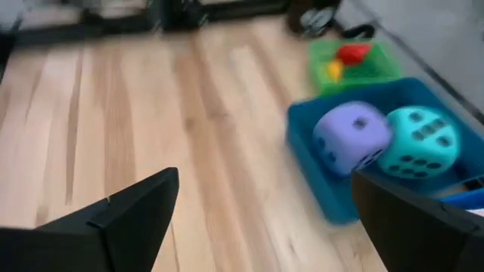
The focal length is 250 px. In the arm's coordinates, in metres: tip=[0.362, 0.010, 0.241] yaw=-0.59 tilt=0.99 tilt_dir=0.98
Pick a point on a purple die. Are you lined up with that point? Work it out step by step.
Purple die: at (352, 133)
Where the gripper would land if lowered straight down: (247, 268)
Gap right in the image ≈ 0.139 m
Gap up in the image ≈ 0.151 m
Image right, in the arm's axes = (cos(yaw), sin(yaw)) = (cos(-0.59), sin(-0.59)) = (0.831, -0.556)
Image up, in the arm's axes = (-sin(yaw), cos(yaw)) = (0.556, 0.831)
Move = gap right × image right + gap up × image up = 0.139 × (0.831, -0.556) + 0.151 × (0.556, 0.831) = (0.199, 0.048) m
New position = tip + move = (0.362, 0.010) + (0.199, 0.048) = (0.561, 0.058) m
Distance to move = √(0.199² + 0.048²) = 0.205 m
Lined up (within 0.02 m)? 0.205 ≥ 0.02, so no
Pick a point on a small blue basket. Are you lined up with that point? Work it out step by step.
Small blue basket: at (402, 93)
Where the gripper would land if lowered straight down: (247, 268)
Gap right in the image ≈ 0.276 m
Gap up in the image ≈ 0.271 m
Image right, in the arm's axes = (cos(yaw), sin(yaw)) = (cos(-0.59), sin(-0.59)) = (0.831, -0.556)
Image up, in the arm's axes = (-sin(yaw), cos(yaw)) = (0.556, 0.831)
Move = gap right × image right + gap up × image up = 0.276 × (0.831, -0.556) + 0.271 × (0.556, 0.831) = (0.380, 0.072) m
New position = tip + move = (0.362, 0.010) + (0.380, 0.072) = (0.742, 0.082) m
Distance to move = √(0.380² + 0.072²) = 0.387 m
Lined up (within 0.02 m)? 0.387 ≥ 0.02, so no
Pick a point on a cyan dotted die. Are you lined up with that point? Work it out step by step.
Cyan dotted die: at (420, 154)
Where the gripper would land if lowered straight down: (247, 268)
Gap right in the image ≈ 0.231 m
Gap up in the image ≈ 0.127 m
Image right, in the arm's axes = (cos(yaw), sin(yaw)) = (cos(-0.59), sin(-0.59)) = (0.831, -0.556)
Image up, in the arm's axes = (-sin(yaw), cos(yaw)) = (0.556, 0.831)
Move = gap right × image right + gap up × image up = 0.231 × (0.831, -0.556) + 0.127 × (0.556, 0.831) = (0.263, -0.023) m
New position = tip + move = (0.362, 0.010) + (0.263, -0.023) = (0.625, -0.013) m
Distance to move = √(0.263² + (-0.023)²) = 0.264 m
Lined up (within 0.02 m)? 0.264 ≥ 0.02, so no
